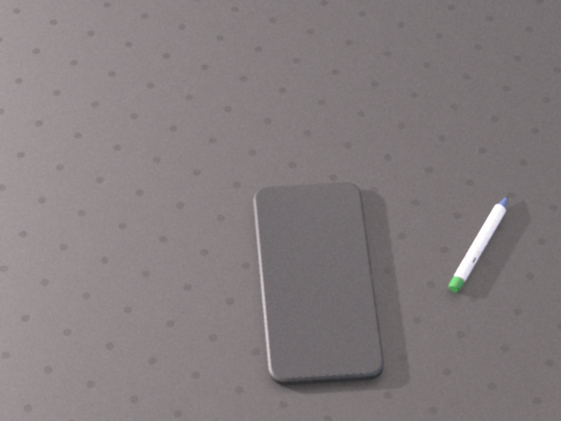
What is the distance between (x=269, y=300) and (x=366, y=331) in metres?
0.070

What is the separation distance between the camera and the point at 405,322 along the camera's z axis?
118.9 cm

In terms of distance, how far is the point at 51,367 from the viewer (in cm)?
116.4

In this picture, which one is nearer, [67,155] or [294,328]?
[294,328]

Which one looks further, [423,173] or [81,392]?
[423,173]

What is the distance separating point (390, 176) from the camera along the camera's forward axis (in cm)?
126.0

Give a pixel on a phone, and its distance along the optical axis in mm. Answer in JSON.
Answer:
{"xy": [316, 284], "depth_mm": 1196}

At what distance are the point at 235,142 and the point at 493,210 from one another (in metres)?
0.194

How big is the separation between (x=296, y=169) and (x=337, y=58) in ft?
0.359

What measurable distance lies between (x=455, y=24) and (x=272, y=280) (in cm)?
27.8

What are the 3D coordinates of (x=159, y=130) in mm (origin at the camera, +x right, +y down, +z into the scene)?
(-88, -58, 1281)

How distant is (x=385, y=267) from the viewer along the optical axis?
3.984 ft

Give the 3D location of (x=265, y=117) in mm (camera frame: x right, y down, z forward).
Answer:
(-11, -69, 1289)

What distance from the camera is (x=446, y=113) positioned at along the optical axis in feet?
4.244

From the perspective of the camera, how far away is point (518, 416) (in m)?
1.149

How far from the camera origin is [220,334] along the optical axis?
1.181 m

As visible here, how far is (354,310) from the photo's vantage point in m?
1.184

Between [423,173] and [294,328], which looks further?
[423,173]
